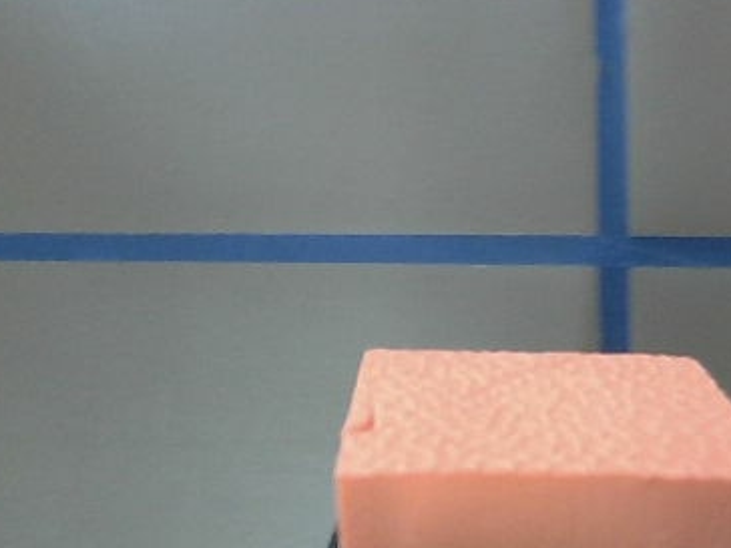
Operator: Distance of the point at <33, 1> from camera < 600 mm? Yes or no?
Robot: Yes
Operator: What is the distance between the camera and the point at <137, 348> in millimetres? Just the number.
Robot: 341
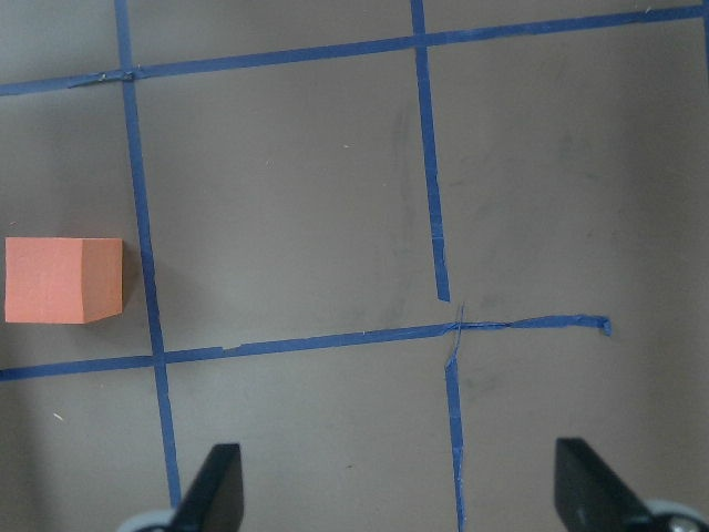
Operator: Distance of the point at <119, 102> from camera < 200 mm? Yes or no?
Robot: No
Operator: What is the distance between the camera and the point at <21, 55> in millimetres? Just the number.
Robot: 420
